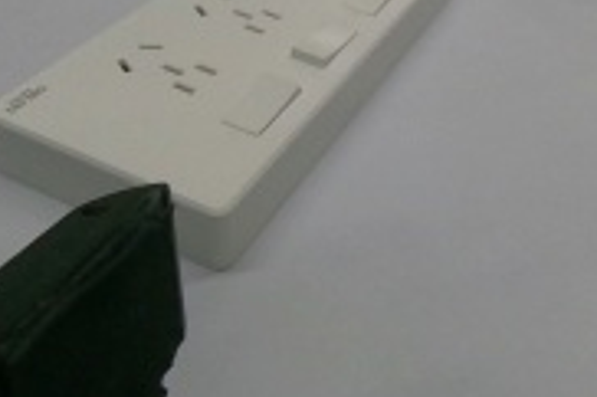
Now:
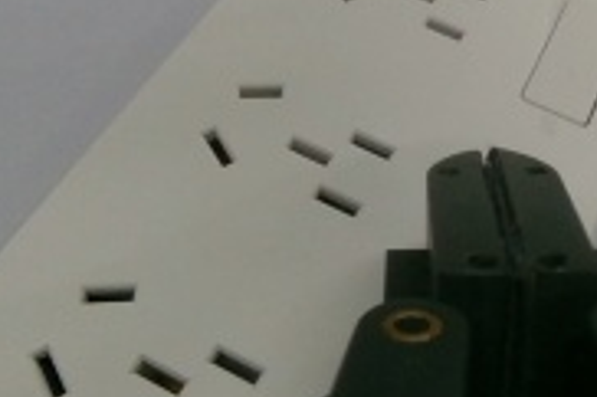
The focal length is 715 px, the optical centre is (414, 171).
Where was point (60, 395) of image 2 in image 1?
[128, 72]
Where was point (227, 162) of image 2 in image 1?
[204, 15]
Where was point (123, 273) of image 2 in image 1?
[156, 42]
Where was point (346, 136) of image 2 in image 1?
[259, 10]
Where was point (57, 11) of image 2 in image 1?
out of view
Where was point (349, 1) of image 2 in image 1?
out of view
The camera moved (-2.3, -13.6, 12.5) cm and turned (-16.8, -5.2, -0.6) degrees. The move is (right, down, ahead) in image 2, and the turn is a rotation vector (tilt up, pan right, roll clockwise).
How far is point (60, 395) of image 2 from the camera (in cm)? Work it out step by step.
Match in image 1: (128, 72)
Lens distortion: small
Corrected for the turn = (128, 72) rotated by (16.8, 5.2, 0.6) degrees = (182, -153)
Shift in y = -153 - 395 = -548 px
Pixels from centre = -153 - 171 = -324 px
Depth = (focal length * move down - pixels from centre * move ahead) / shift = (715 * (-13.6) - (-324) * 12.5) / (-548) = (-9724 - (-4050)) / (-548) = -5674 / (-548) = 10.4 cm
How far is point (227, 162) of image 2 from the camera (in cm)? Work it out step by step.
Match in image 1: (204, 15)
Lens distortion: small
Corrected for the turn = (204, 15) rotated by (16.8, 5.2, 0.6) degrees = (256, -222)
Shift in y = -222 - 162 = -384 px
Pixels from centre = -222 - 171 = -393 px
Depth = (focal length * move down - pixels from centre * move ahead) / shift = (715 * (-13.6) - (-393) * 12.5) / (-384) = (-9724 - (-4912.5)) / (-384) = -4811.5 / (-384) = 12.5 cm
